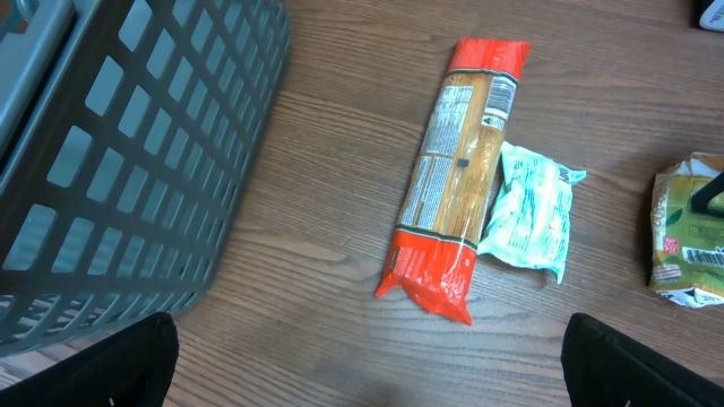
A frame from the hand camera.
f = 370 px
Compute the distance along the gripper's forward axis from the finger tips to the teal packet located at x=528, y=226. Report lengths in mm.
223 millimeters.

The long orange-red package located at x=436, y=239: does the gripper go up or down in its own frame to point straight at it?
Down.

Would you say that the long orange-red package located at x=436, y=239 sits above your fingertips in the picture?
Yes.

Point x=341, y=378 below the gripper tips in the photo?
Yes.

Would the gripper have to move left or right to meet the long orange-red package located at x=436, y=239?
Right.

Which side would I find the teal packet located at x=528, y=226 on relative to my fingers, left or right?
Right.

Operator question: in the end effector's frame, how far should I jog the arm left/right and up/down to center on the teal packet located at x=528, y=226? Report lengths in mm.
Right by 152 millimeters; down by 94 millimeters.

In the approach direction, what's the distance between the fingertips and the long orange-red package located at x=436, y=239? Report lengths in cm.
21.4 centimeters.

